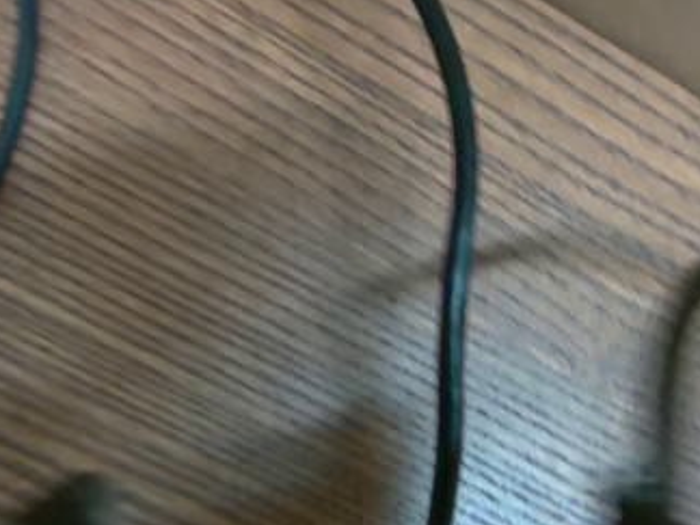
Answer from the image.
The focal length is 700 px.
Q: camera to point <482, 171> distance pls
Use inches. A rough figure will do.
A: 7 inches
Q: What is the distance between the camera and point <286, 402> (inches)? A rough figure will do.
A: 6 inches
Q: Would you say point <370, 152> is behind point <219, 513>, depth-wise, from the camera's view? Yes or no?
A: yes
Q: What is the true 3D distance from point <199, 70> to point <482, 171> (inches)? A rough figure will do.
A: 3 inches
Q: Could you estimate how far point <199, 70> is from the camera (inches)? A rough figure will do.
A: 7 inches
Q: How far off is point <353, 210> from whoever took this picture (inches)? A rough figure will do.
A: 6 inches
